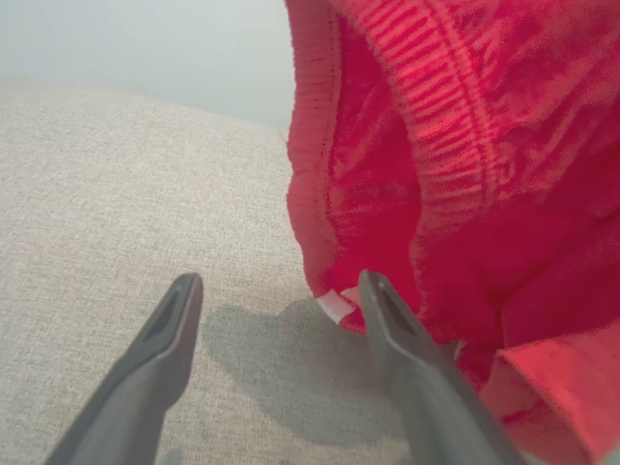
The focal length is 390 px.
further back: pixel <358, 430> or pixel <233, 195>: pixel <233, 195>
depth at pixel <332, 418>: 0.174 m
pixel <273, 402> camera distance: 0.172 m
